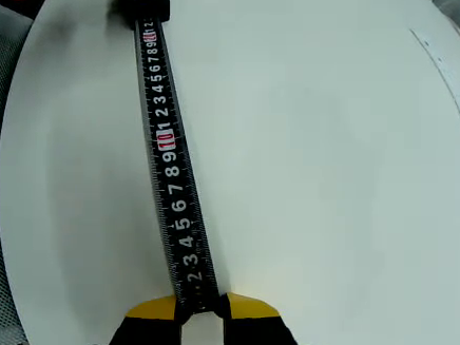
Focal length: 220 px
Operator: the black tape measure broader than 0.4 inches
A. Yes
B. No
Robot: A
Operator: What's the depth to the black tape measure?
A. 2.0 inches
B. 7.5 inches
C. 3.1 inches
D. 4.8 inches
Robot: D
